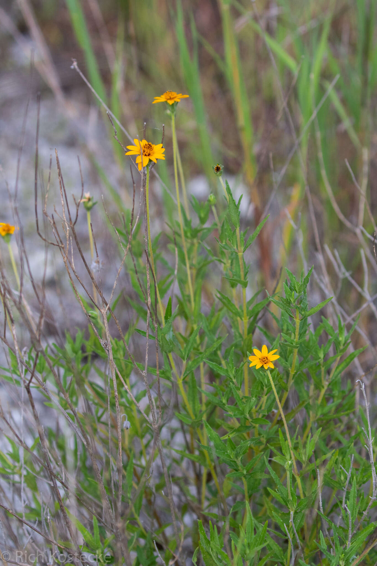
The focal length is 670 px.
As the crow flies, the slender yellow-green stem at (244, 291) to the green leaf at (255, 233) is 5 centimetres.
